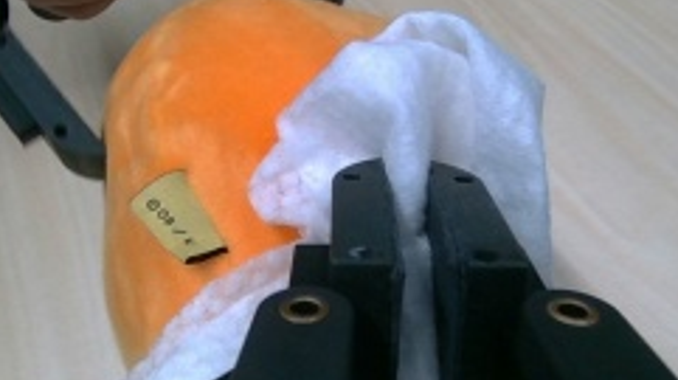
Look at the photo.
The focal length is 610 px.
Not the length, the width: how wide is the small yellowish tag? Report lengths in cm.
I'd say 1.0cm.
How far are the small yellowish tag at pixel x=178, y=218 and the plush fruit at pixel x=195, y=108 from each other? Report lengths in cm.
2.7cm or so.
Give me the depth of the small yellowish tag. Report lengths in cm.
The depth is 11.2cm.
